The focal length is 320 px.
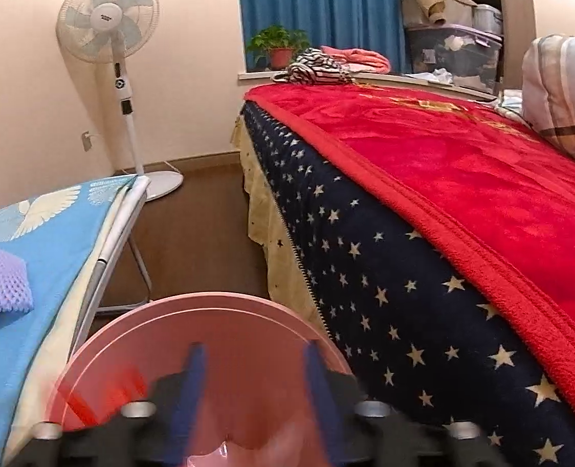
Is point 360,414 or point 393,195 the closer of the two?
point 360,414

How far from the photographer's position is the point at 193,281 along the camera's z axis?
0.87m

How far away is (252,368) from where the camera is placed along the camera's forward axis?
1.000 feet

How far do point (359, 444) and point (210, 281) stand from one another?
85.1cm

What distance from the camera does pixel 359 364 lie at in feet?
0.65

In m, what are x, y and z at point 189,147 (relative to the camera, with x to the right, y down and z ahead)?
(-0.511, -0.469, 1.579)

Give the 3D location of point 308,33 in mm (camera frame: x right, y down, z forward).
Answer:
(187, -1450, 1938)

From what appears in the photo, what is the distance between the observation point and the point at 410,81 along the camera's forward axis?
161.7 cm

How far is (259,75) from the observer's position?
1488 mm

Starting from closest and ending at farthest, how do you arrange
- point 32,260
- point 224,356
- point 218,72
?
1. point 224,356
2. point 32,260
3. point 218,72

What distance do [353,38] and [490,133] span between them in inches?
81.01

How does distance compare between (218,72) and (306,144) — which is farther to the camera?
(218,72)

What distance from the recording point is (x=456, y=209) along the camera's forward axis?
0.499ft

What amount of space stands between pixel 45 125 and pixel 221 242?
80.8 centimetres

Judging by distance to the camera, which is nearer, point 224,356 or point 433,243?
point 433,243

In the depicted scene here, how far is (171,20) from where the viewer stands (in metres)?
1.22

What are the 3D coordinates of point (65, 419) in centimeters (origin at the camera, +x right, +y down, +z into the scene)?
(-17.8, 14.6, 17.3)

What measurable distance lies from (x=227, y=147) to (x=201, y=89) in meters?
0.35

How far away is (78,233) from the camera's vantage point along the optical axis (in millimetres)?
394

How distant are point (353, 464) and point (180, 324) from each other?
10.49 inches

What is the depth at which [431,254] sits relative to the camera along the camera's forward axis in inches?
5.45

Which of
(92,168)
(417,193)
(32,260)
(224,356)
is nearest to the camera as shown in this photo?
(417,193)

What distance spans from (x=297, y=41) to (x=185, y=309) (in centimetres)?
186.2
